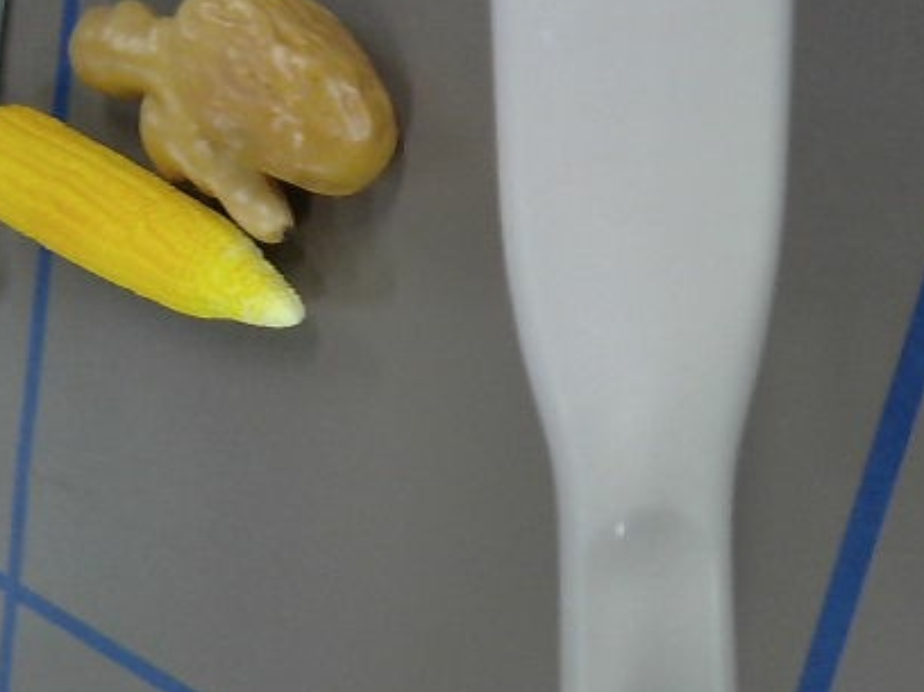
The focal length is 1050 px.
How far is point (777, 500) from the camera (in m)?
0.340
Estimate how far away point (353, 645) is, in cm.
43.4
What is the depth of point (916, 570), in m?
0.321
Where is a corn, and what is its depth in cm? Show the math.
Position in the image: (69, 193)
Opposite edges: (92, 271), (146, 174)
Size in the image = sqrt((146 - 92)**2 + (271 - 174)**2) = 111 px
Physical size ~ 4.5 cm
Depth = focal length * physical size / size in the image = 1050 * 4.5 / 111 = 42.6 cm
